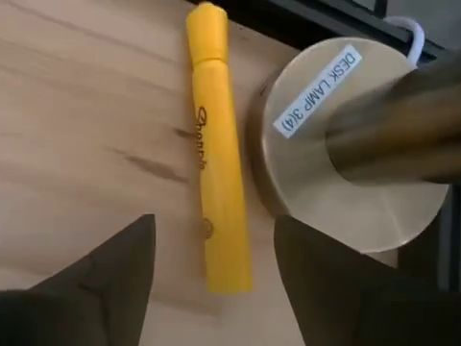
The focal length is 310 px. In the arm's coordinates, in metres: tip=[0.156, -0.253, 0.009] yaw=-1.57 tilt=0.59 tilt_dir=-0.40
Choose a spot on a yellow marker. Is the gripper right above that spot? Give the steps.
Yellow marker: pixel (215, 144)
Going straight down, the gripper lands at: (197, 228)
Gap right in the picture ≈ 0.004 m
Gap up in the picture ≈ 0.034 m
Picture right, in the arm's axes = (cos(yaw), sin(yaw)) = (cos(-1.57), sin(-1.57)) = (0.001, -1.000)
Picture up, in the arm's axes = (-sin(yaw), cos(yaw)) = (1.000, 0.001)
Move = gap right * picture right + gap up * picture up = 0.004 * (0.001, -1.000) + 0.034 * (1.000, 0.001) = (0.034, -0.004) m
Target = tip + move = (0.156, -0.253) + (0.034, -0.004) = (0.190, -0.257) m
Length of the move = sqrt(0.034^2 + (-0.004)^2) = 0.034 m
Lined up (within 0.02 m)? 0.034 >= 0.02, so no
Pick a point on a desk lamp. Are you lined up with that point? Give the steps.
Desk lamp: pixel (345, 135)
Going straight down, the gripper lands at: (197, 228)
Gap right in the picture ≈ 0.056 m
Gap up in the picture ≈ 0.038 m
Picture right, in the arm's axes = (cos(yaw), sin(yaw)) = (cos(-1.57), sin(-1.57)) = (0.001, -1.000)
Picture up, in the arm's axes = (-sin(yaw), cos(yaw)) = (1.000, 0.001)
Move = gap right * picture right + gap up * picture up = 0.056 * (0.001, -1.000) + 0.038 * (1.000, 0.001) = (0.038, -0.056) m
Target = tip + move = (0.156, -0.253) + (0.038, -0.056) = (0.194, -0.309) m
Length of the move = sqrt(0.038^2 + (-0.056)^2) = 0.068 m
Lined up (within 0.02 m)? 0.068 >= 0.02, so no
